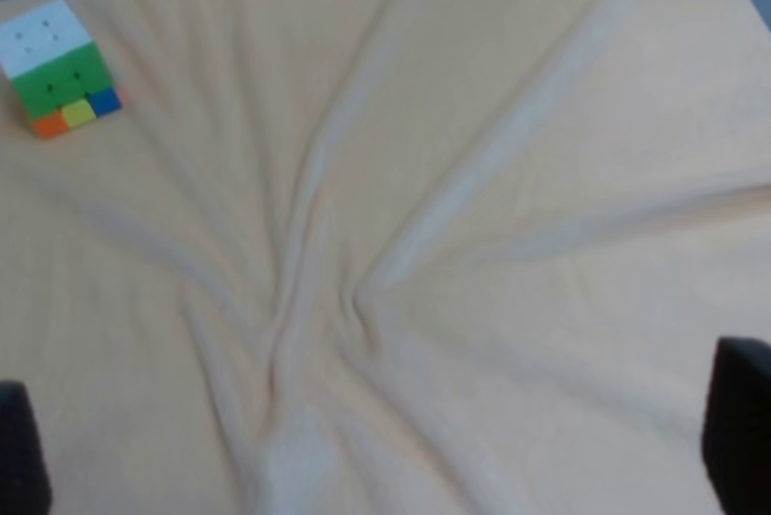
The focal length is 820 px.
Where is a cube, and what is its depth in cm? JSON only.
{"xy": [58, 67], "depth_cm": 50.2}
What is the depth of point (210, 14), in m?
0.59
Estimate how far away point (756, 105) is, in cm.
50.3
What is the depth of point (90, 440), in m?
0.41
